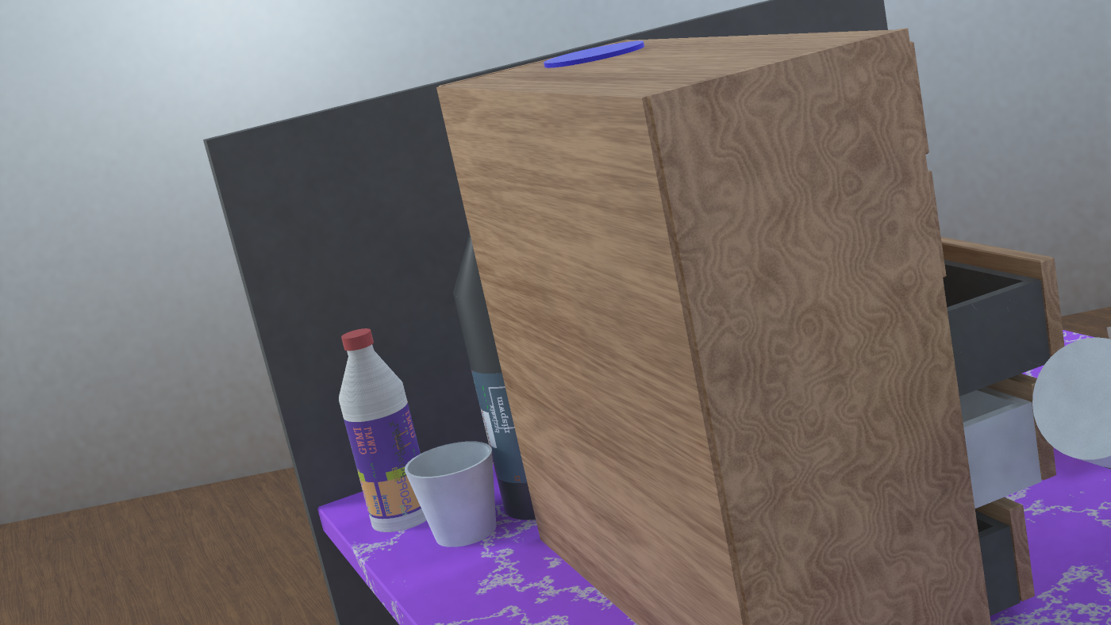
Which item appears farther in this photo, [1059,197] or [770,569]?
[1059,197]

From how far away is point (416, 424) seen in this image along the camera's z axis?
5.031 feet

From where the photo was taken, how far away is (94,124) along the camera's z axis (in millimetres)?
4075

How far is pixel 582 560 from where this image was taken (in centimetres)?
118.9

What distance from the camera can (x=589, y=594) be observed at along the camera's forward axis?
3.834ft

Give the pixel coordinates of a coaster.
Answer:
[593,54]

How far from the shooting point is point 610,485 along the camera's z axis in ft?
3.49

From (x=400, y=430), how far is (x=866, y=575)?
0.58 metres

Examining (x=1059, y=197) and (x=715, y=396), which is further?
(x=1059, y=197)

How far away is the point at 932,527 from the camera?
93.7cm

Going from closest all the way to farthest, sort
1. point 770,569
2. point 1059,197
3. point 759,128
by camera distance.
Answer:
point 759,128
point 770,569
point 1059,197

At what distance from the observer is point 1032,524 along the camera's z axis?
3.687 feet

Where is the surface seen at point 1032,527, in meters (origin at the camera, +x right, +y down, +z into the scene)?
(0.391, 0.176, 1.120)

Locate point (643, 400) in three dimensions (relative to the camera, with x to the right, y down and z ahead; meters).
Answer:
(0.061, 0.061, 0.945)

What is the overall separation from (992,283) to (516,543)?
1.733ft

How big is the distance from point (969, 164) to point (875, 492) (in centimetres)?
339.3

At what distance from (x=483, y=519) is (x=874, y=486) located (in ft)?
1.65

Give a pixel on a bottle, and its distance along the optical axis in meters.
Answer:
(379, 435), 1.363 meters

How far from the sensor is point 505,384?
1254mm
